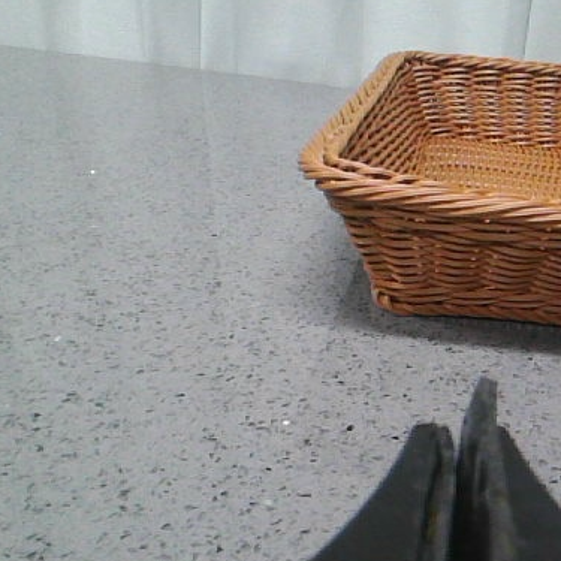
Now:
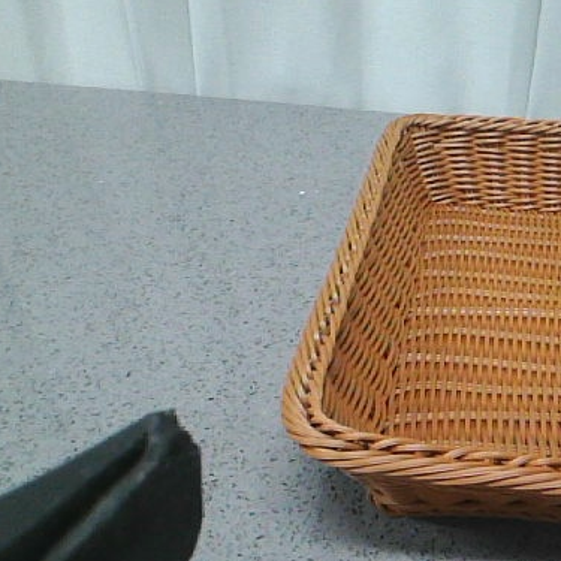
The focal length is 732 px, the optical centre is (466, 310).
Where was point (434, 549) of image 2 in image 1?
[441, 338]
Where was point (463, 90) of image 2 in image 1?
hidden
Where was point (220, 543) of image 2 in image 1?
[224, 319]
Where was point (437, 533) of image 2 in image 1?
[444, 328]
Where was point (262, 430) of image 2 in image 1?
[266, 256]
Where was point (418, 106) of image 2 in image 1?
hidden
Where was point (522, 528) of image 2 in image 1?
[529, 330]
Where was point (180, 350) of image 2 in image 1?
[183, 205]
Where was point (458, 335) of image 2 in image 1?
hidden
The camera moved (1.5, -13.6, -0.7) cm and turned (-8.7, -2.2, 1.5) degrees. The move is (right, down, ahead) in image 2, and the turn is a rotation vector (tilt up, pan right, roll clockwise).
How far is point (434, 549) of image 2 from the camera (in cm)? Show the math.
In image 1: (441, 338)
Lens distortion: small
Corrected for the turn = (441, 338) rotated by (8.7, 2.2, -1.5) degrees = (468, 227)
Parallax in y = 227 - 549 = -322 px
Pixels from centre = 227 - 310 = -83 px
Depth = (focal length · move down - pixels from centre · move ahead) / parallax = (732 · (-13.6) - (-83) · (-0.7)) / (-322) = (-9955.2 - 58.1) / (-322) = -10013.3 / (-322) = 31.1 cm
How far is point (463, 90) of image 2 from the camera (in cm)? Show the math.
In image 1: hidden, so can't triangulate
Estimated depth ≈ 71.1 cm
